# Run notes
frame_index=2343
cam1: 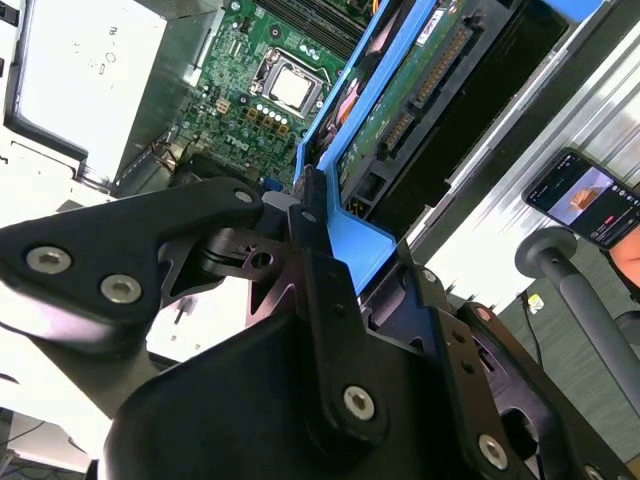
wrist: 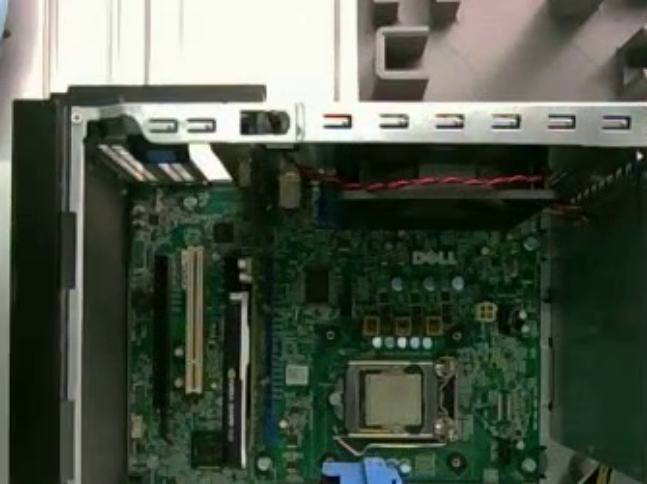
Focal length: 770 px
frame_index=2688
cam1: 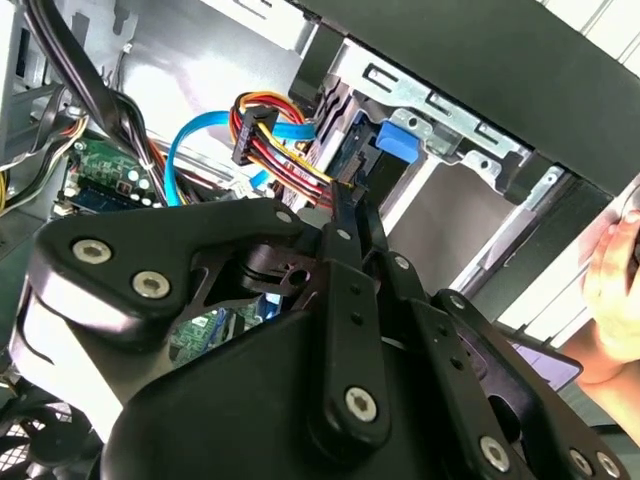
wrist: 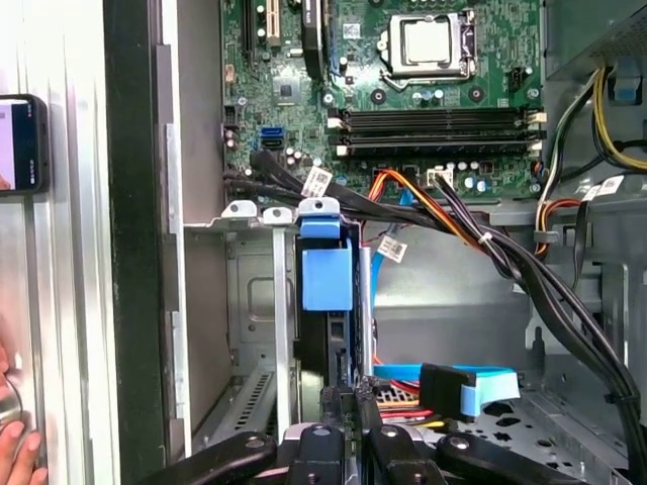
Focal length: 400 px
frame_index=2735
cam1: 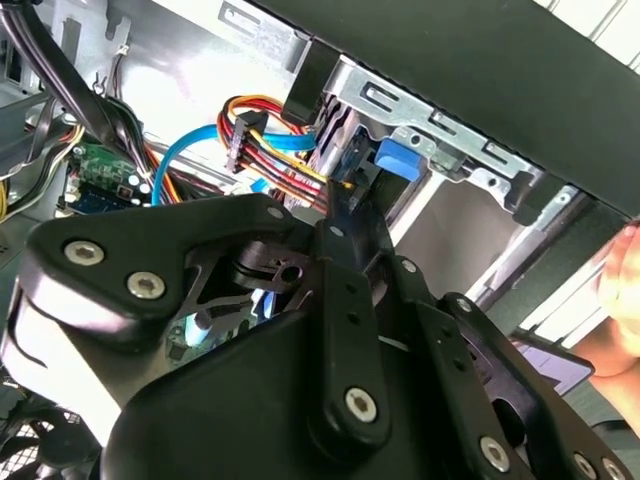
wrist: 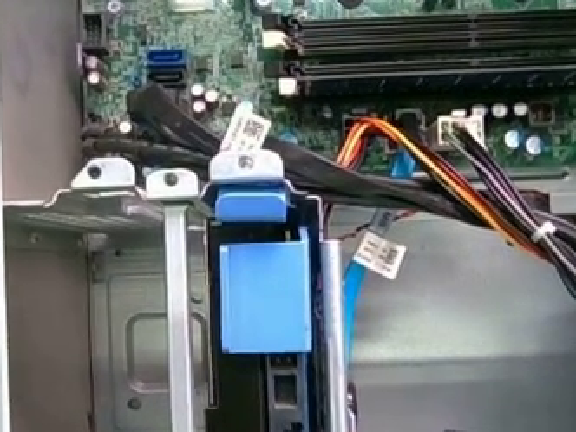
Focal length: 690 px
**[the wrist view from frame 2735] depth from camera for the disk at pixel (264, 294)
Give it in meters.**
0.161 m

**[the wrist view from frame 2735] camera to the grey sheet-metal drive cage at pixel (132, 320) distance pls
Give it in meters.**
0.313 m

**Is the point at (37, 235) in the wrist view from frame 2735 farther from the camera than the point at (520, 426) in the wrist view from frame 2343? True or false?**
false

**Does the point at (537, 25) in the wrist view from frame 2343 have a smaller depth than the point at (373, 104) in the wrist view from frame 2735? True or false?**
false

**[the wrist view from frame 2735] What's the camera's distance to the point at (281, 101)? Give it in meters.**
0.304 m

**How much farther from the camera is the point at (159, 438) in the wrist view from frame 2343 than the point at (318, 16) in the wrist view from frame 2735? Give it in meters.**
0.132 m

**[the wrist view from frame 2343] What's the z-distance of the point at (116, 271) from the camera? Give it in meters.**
0.431 m

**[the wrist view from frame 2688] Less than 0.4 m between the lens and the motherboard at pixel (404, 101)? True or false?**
true

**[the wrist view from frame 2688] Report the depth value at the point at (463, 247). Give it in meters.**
0.324 m

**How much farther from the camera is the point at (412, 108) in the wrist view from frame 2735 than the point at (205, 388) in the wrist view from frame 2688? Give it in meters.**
0.042 m

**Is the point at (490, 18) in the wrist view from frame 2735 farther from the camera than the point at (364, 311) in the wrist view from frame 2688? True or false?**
true

